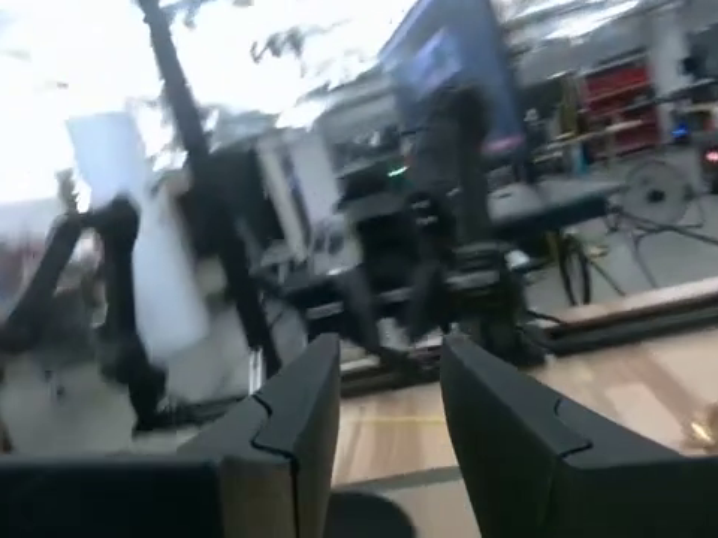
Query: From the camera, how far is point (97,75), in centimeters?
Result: 377.4 cm
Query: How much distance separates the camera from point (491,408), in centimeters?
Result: 7.8 cm
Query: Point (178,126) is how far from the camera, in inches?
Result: 27.6 in
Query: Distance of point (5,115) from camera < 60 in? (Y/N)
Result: N
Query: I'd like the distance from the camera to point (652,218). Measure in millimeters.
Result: 4382 mm
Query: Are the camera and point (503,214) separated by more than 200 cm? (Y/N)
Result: N
